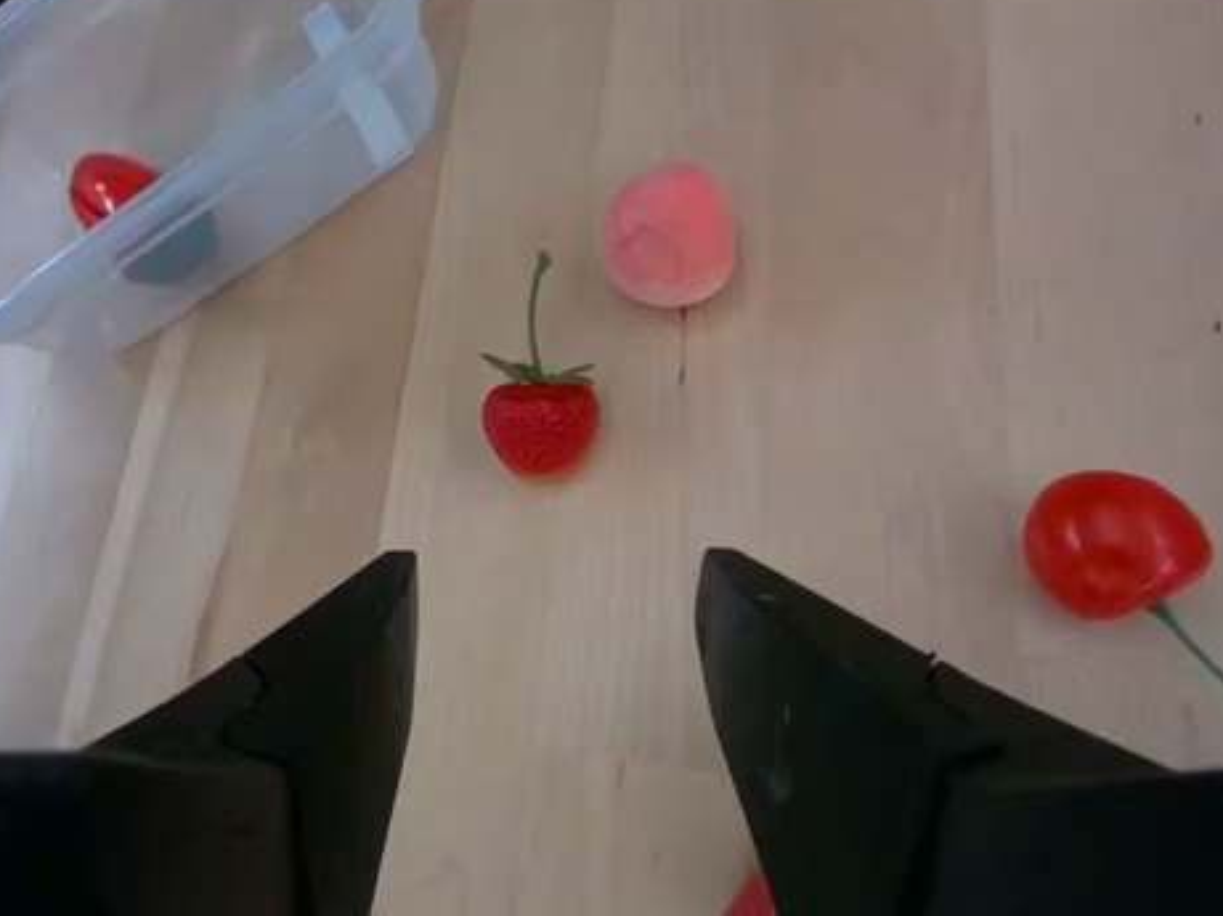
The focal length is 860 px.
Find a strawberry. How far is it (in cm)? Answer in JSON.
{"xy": [539, 410], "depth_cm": 19.5}
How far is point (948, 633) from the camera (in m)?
0.163
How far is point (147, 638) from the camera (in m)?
0.236
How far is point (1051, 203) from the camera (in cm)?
18.2
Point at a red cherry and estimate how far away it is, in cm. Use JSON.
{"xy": [110, 176], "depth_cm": 26.8}
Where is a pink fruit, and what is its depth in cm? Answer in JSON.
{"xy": [669, 240], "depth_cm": 19.1}
